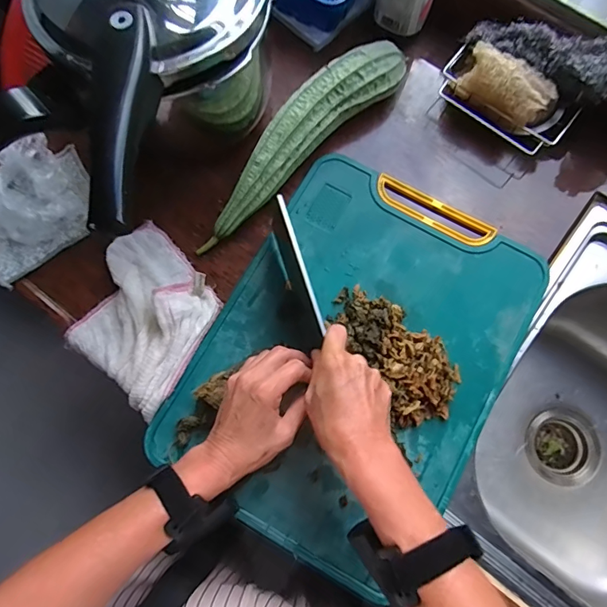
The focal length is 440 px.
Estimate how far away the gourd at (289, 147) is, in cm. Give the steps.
Endpoints: (195, 253), (407, 69)
Real span ≈ 31.5 cm
Apparent span = √((407 − 195)² + (253 − 69)²) = 281 px
Depth = focal length × real span ÷ apparent span = 440 × 31.5 ÷ 281 = 49.3 cm
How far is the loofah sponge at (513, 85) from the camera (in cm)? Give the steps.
Endpoints: (471, 50), (555, 108)
Real span ≈ 11.4 cm
Apparent span = √((555 − 471)² + (108 − 50)²) = 102 px
Depth = focal length × real span ÷ apparent span = 440 × 11.4 ÷ 102 = 49.2 cm
